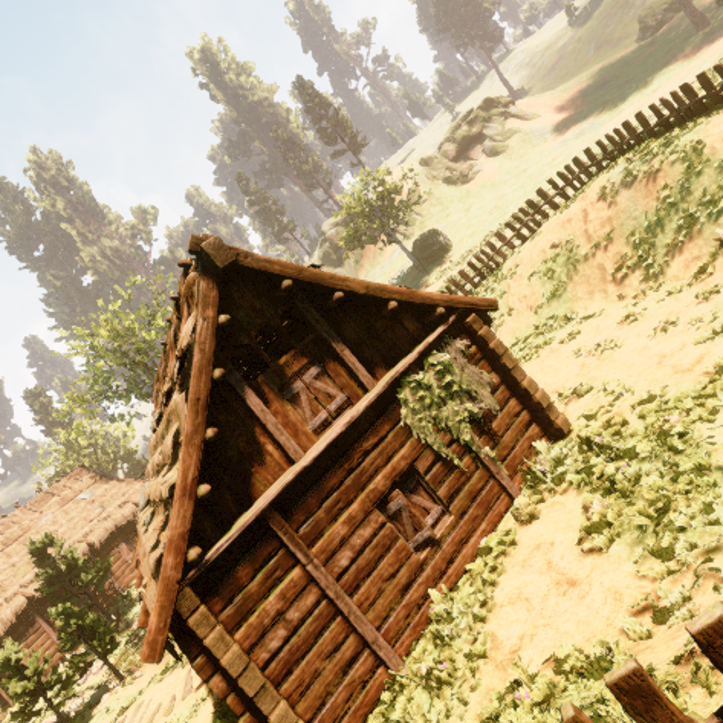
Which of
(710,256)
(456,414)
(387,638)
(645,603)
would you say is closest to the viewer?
(645,603)

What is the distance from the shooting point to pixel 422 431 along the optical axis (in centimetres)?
987

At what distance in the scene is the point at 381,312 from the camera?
1040 centimetres

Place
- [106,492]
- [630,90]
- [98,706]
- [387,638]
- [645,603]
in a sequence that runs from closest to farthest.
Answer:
[645,603] → [387,638] → [98,706] → [106,492] → [630,90]

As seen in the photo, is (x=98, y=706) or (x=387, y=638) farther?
(x=98, y=706)

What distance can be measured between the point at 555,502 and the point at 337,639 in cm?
461

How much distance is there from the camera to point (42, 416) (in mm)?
62663

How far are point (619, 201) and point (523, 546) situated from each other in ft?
42.8

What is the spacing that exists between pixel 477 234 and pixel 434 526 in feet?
113

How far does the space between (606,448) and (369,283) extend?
217 inches

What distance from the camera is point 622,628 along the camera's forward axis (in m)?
6.41

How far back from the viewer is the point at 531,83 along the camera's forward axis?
7758 centimetres

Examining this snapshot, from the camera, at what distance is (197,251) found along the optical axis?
27.8ft

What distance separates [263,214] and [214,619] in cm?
6930

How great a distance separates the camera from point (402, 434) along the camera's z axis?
974cm

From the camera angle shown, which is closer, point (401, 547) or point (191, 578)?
point (191, 578)

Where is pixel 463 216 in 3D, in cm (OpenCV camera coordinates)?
(991, -1434, 4748)

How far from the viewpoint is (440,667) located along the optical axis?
7.75 metres

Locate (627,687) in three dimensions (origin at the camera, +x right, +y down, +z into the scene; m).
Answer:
(1.64, 2.00, 3.25)

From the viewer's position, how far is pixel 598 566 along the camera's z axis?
7.52 m

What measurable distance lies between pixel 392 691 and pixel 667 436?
20.3 ft

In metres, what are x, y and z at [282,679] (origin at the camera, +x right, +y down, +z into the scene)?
(-1.25, 4.88, 7.83)

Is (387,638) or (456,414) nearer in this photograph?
(387,638)
